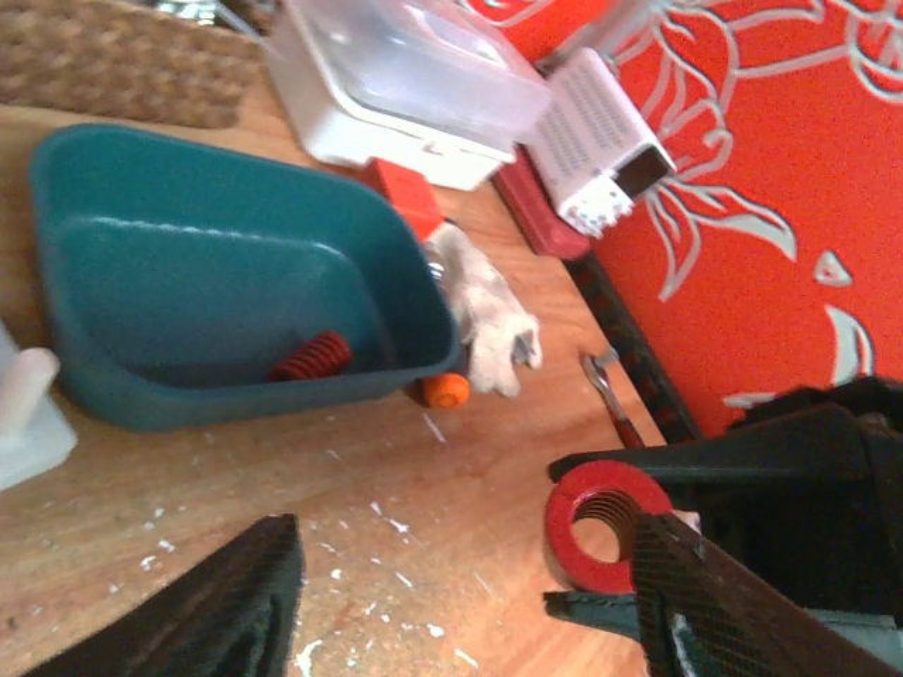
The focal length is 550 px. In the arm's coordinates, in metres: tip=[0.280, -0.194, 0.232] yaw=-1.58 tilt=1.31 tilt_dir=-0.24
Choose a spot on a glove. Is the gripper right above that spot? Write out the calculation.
Glove: at (487, 318)
Spot straight below the gripper: below the picture
Gap right in the picture ≈ 0.173 m
Gap up in the picture ≈ 0.323 m
Picture right, in the arm's axes = (cos(yaw), sin(yaw)) = (cos(-1.58), sin(-1.58)) = (-0.009, -1.000)
Picture up, in the arm's axes = (-sin(yaw), cos(yaw)) = (1.000, -0.009)
Move = gap right × picture right + gap up × picture up = 0.173 × (-0.009, -1.000) + 0.323 × (1.000, -0.009) = (0.321, -0.176) m
Target = tip + move = (0.280, -0.194) + (0.321, -0.176) = (0.601, -0.370) m
Distance to move = √(0.321² + (-0.176)²) = 0.366 m
Lined up (within 0.02 m)? 0.366 ≥ 0.02, so no
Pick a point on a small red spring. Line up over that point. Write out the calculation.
Small red spring: at (311, 357)
Spot straight below the gripper: below the picture
Gap right in the picture ≈ 0.028 m
Gap up in the picture ≈ 0.191 m
Picture right, in the arm's axes = (cos(yaw), sin(yaw)) = (cos(-1.58), sin(-1.58)) = (-0.009, -1.000)
Picture up, in the arm's axes = (-sin(yaw), cos(yaw)) = (1.000, -0.009)
Move = gap right × picture right + gap up × picture up = 0.028 × (-0.009, -1.000) + 0.191 × (1.000, -0.009) = (0.191, -0.030) m
Target = tip + move = (0.280, -0.194) + (0.191, -0.030) = (0.471, -0.224) m
Distance to move = √(0.191² + (-0.030)²) = 0.193 m
Lined up before moving (within 0.02 m)? 0.193 ≥ 0.02, so no
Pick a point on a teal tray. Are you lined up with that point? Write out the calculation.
Teal tray: at (85, 185)
Spot straight below the gripper: below the picture
Gap right in the picture ≈ -0.122 m
Gap up in the picture ≈ 0.227 m
Picture right, in the arm's axes = (cos(yaw), sin(yaw)) = (cos(-1.58), sin(-1.58)) = (-0.009, -1.000)
Picture up, in the arm's axes = (-sin(yaw), cos(yaw)) = (1.000, -0.009)
Move = gap right × picture right + gap up × picture up = -0.122 × (-0.009, -1.000) + 0.227 × (1.000, -0.009) = (0.228, 0.120) m
Target = tip + move = (0.280, -0.194) + (0.228, 0.120) = (0.508, -0.074) m
Distance to move = √(0.228² + 0.120²) = 0.258 m
Lined up (within 0.02 m)? 0.258 ≥ 0.02, so no
